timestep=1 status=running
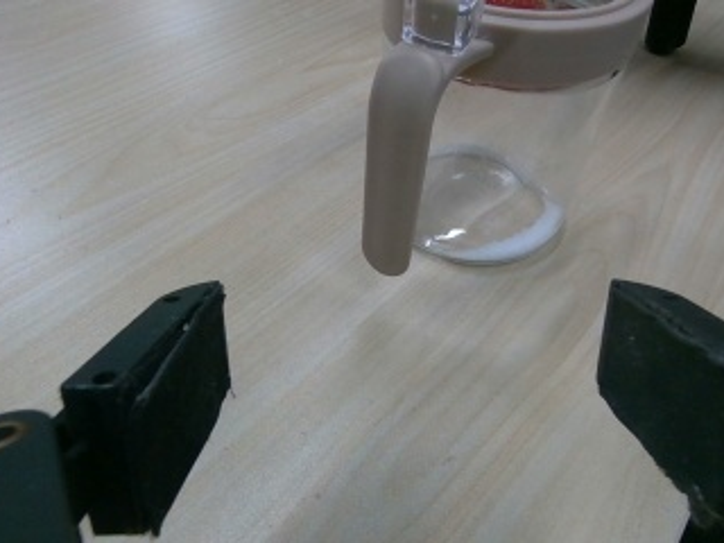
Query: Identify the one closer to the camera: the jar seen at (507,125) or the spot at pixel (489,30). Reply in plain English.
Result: The nearer one is the spot at pixel (489,30).
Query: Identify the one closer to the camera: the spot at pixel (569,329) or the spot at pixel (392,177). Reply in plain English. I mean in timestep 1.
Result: The spot at pixel (392,177), it seems.
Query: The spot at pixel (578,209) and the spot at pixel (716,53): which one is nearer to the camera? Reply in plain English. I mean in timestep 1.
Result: The spot at pixel (578,209) is the nearer one.
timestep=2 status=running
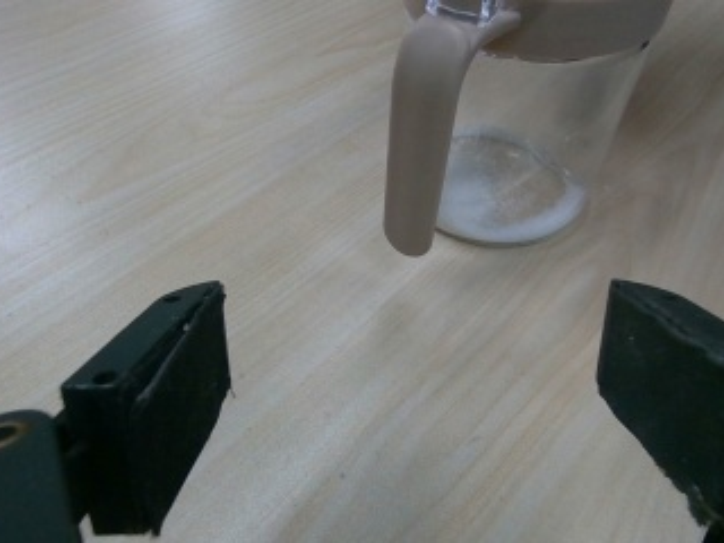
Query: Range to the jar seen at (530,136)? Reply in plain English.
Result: The depth is 6.1 inches.
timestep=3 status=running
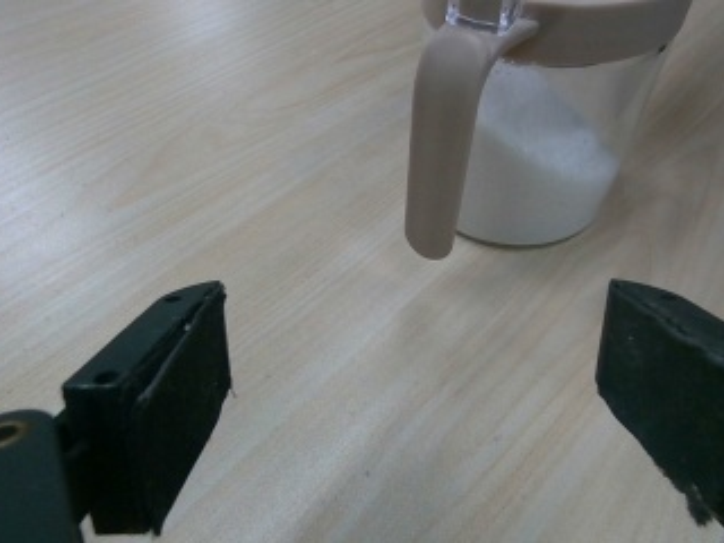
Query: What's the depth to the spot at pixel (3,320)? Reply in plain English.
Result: I'd say 7.1 inches.
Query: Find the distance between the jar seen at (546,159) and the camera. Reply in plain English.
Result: Its depth is about 6.3 inches.
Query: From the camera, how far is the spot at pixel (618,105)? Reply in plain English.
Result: I'd estimate 5.9 inches.
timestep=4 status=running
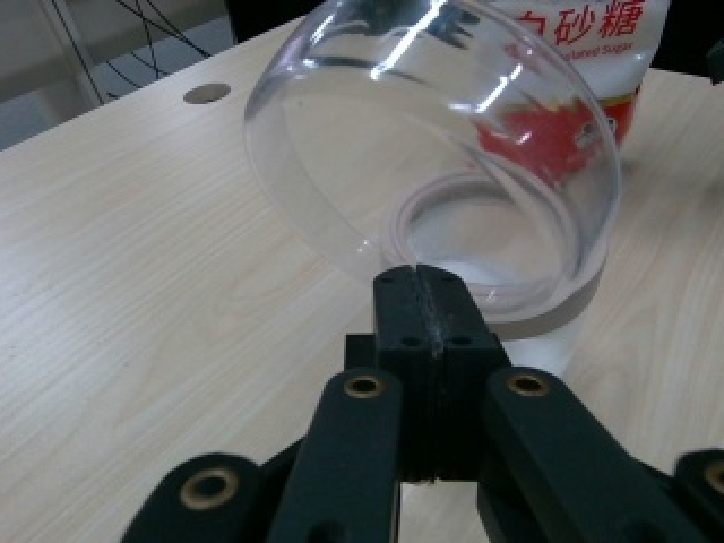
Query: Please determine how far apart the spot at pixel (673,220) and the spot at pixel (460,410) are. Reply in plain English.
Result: Best guess: 11.5 inches.
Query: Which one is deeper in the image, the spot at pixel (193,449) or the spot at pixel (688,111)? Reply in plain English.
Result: The spot at pixel (688,111) is farther.
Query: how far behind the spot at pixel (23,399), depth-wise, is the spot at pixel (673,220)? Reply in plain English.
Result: Roughly 2.0 inches farther from the camera.
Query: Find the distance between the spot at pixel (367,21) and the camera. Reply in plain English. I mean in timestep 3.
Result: It's roughly 13.4 inches from the lens.
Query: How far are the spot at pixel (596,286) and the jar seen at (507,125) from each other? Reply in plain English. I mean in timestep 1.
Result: Roughly 3.1 inches.
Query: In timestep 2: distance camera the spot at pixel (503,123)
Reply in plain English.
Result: 6.0 inches from the camera.
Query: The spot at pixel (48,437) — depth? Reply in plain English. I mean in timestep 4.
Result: That's 9.3 inches.
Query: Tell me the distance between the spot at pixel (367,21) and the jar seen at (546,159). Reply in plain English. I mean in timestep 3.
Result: 9.2 inches or so.
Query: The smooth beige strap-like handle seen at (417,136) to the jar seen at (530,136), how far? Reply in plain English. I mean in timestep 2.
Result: Approximately 1.9 inches.
